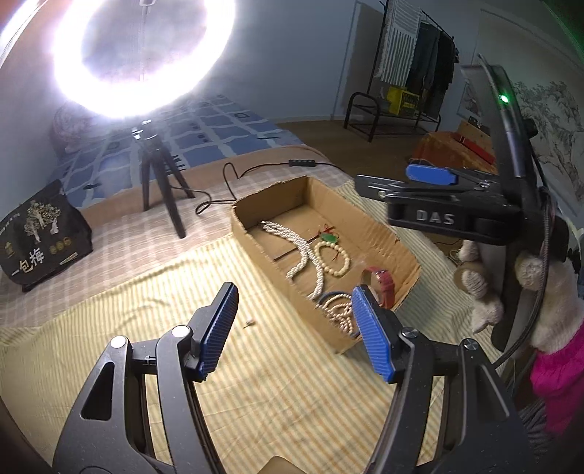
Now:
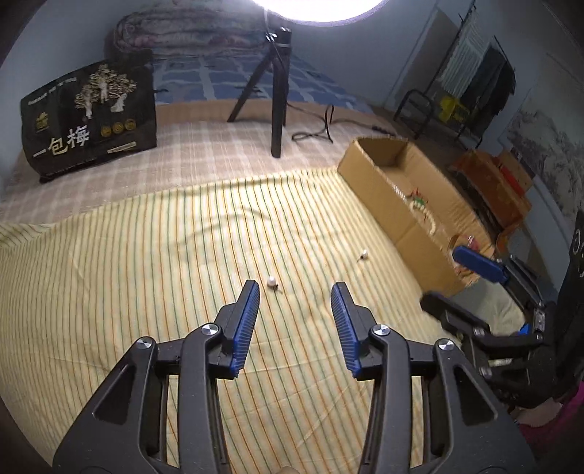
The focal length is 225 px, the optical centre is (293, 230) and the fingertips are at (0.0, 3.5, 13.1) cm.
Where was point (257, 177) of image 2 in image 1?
[158, 268]
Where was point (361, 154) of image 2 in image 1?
[235, 221]
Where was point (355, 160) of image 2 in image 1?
[235, 227]
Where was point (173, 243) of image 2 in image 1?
[109, 334]
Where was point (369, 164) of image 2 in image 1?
[241, 231]
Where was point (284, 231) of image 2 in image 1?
[180, 313]
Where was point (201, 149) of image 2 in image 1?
[122, 247]
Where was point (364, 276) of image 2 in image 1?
[250, 341]
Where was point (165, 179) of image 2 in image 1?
[99, 282]
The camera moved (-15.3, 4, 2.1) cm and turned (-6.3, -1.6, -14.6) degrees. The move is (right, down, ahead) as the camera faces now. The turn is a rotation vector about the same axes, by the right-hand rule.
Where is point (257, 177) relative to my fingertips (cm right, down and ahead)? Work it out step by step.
Same point in image 1: (158, 268)
Lens distortion: too large to triangulate
Depth by eye ≈ 27.9 cm
Right of the camera ≈ -4.6 cm
Down from the camera ≈ -6.8 cm
From the fingertips = (right, down, depth) − fingertips = (-4.6, -6.8, 27.9) − (0.0, 3.5, 13.1) = (-4.6, -10.3, 14.8) cm
Between the fingers? no
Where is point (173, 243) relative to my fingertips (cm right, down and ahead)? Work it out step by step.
Same point in image 1: (109, 334)
Lens distortion: too large to triangulate
Depth by eye ≈ 20.3 cm
Right of the camera ≈ -11.9 cm
Down from the camera ≈ 1.3 cm
From the fingertips = (right, down, depth) − fingertips = (-11.9, 1.3, 20.3) − (0.0, 3.5, 13.1) = (-11.9, -2.2, 7.2) cm
Between the fingers? no
